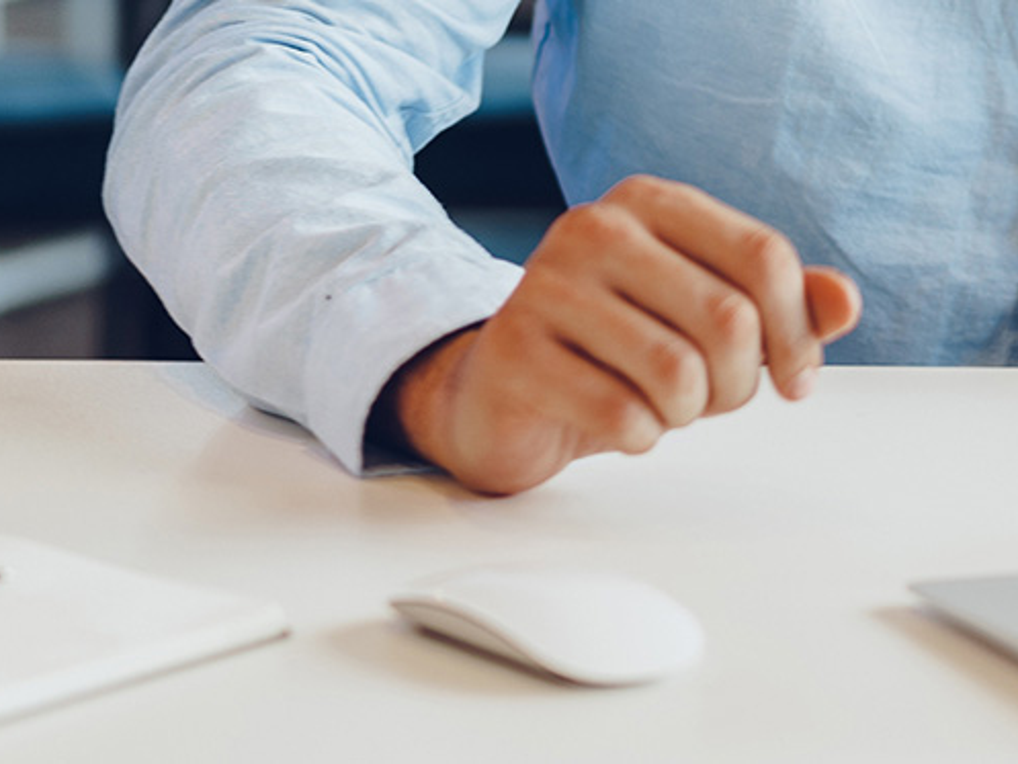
In this image, the depth of the white computer mouse is roughly 98.6 cm.
